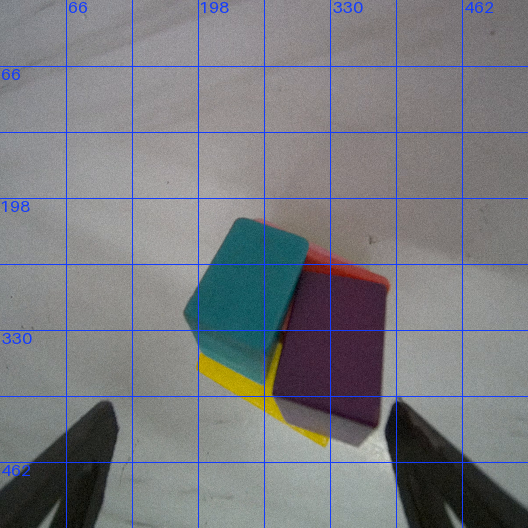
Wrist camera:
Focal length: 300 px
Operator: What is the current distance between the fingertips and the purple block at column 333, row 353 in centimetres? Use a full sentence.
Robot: Measured at the fingertips, my distance to the purple block at column 333, row 353 is 3.4 cm.
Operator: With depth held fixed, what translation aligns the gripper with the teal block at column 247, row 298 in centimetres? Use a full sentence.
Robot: Aiming the tool tip at the teal block at column 247, row 298 without moving forward requires 0.1 cm right and 3.1 cm up.
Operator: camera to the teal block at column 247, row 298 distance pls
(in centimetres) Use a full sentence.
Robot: The estimated depth of the teal block at column 247, row 298 from the camera is 9.7 cm.
